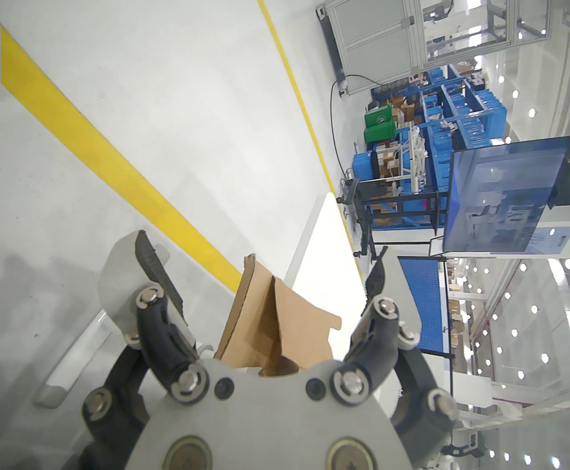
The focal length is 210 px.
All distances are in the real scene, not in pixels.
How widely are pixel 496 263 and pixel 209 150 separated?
6.100m

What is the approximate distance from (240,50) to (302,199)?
3.240 feet

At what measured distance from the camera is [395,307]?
82 millimetres

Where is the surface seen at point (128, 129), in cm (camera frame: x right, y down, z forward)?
(-45.9, -34.7, 65.3)

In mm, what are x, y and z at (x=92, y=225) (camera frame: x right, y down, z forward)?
(-506, -36, 579)

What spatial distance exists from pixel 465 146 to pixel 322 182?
270.1 centimetres

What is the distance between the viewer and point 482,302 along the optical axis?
15.018 ft

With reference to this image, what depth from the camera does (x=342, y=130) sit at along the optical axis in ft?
8.684

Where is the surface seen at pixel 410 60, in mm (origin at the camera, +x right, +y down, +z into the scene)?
(1458, -1886, 2113)

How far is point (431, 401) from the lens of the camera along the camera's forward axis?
6.2 centimetres

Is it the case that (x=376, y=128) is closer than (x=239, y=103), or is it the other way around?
(x=239, y=103)

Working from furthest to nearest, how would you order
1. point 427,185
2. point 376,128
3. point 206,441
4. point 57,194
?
1. point 376,128
2. point 427,185
3. point 57,194
4. point 206,441

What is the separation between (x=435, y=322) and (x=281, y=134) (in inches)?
128.90

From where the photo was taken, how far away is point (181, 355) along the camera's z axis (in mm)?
69

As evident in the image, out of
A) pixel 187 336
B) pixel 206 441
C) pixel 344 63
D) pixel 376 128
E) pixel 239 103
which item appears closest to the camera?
pixel 206 441

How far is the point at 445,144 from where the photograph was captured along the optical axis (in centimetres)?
318.0

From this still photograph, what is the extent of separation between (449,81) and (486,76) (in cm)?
65.3

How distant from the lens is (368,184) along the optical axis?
2434 mm

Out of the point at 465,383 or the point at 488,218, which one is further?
the point at 465,383

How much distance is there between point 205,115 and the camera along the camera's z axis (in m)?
0.906

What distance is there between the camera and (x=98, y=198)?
0.591m

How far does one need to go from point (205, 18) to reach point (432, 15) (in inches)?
103.89
